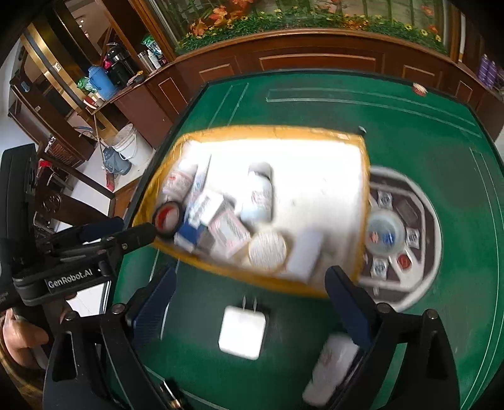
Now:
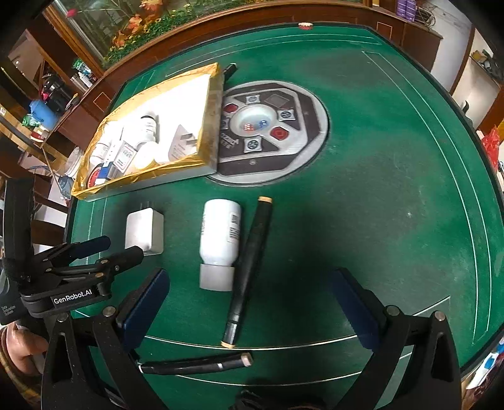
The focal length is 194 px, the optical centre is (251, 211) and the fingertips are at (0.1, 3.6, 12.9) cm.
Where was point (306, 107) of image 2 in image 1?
[429, 233]
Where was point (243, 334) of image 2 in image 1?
out of view
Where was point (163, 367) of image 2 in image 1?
out of view
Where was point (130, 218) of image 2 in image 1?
[231, 315]
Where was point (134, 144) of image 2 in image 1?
[244, 217]
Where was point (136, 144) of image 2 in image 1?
[249, 220]
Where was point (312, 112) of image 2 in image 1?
[432, 241]
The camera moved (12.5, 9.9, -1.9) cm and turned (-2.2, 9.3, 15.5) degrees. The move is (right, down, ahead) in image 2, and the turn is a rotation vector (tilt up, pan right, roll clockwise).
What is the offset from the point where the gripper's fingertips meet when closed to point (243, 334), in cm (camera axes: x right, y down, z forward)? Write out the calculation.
In image 1: out of view, so can't triangulate
Estimated depth ≈ 15.5 cm
Right of the camera ≈ -0.7 cm
Down from the camera ≈ 11.4 cm
From the fingertips = (right, down, depth) - fingertips = (-0.7, 11.4, 15.5) - (0.1, 3.6, 12.9) = (-0.8, 7.8, 2.6) cm
Between the fingers? no
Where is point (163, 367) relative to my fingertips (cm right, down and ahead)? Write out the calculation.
In image 1: out of view, so can't triangulate
Estimated depth ≈ 14.3 cm
Right of the camera ≈ -9.6 cm
Down from the camera ≈ 17.0 cm
From the fingertips = (right, down, depth) - fingertips = (-9.6, 17.0, 14.3) - (0.1, 3.6, 12.9) = (-9.7, 13.4, 1.4) cm
Between the fingers? no
